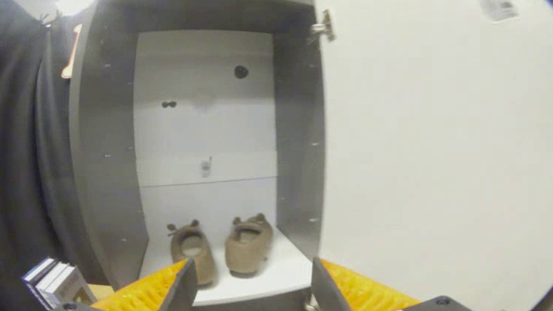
Seen from the camera, the surface at (389, 188) lies at a depth of 0.253 m.
The range from the camera to the surface at (392, 256) is 0.239 m.
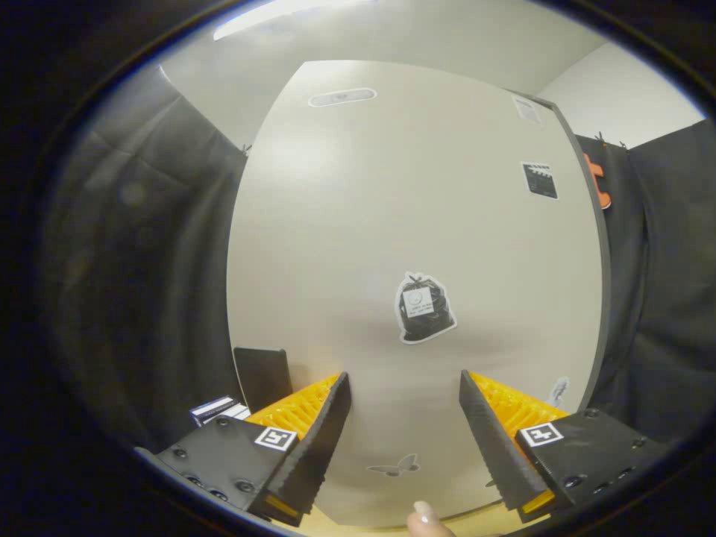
Seen from the camera, the surface at (311, 375) lies at a depth of 0.150 m.
The range from the camera to the surface at (516, 285) is 0.142 m.
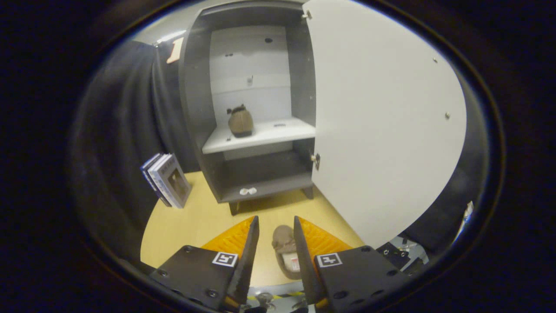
Seen from the camera, the surface at (238, 236) lies at a depth of 0.099 m.
The range from the camera to the surface at (291, 128) is 0.462 m.
